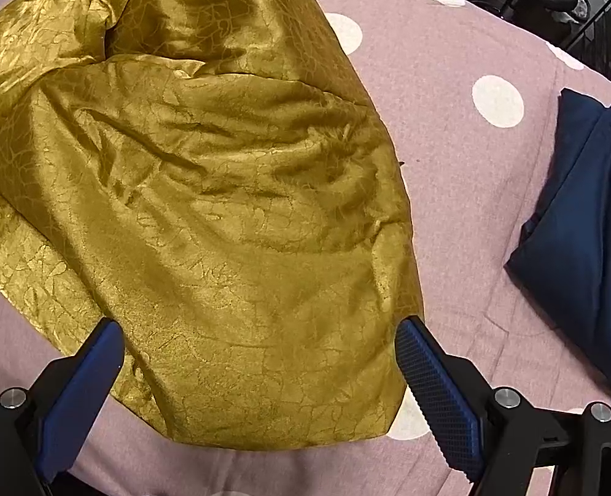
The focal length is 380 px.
[request] Which is more close to camera, the spot at (479,65) or the spot at (206,215)? Answer in JSON.
[reply] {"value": "spot at (206,215)"}
[request] how far away is the spot at (16,379) from the spot at (479,65)
(in inches) Answer in JSON.
[reply] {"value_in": 24.6}
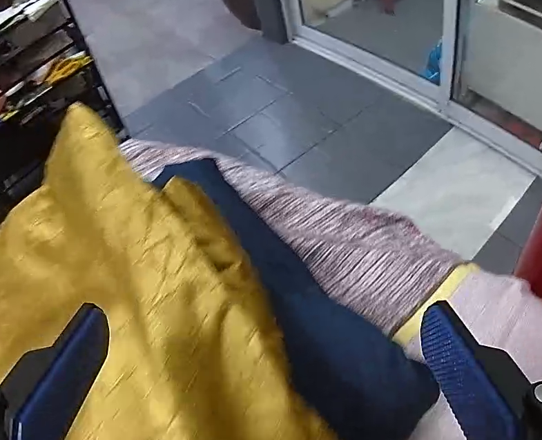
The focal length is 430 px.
[request] Which is more close to camera, the spot at (124,3) or the spot at (342,48)? Answer in JSON.
[reply] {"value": "spot at (342,48)"}
[request] how far away is the spot at (243,109) from the spot at (124,3)
(in inches) Answer in JSON.
[reply] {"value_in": 72.2}
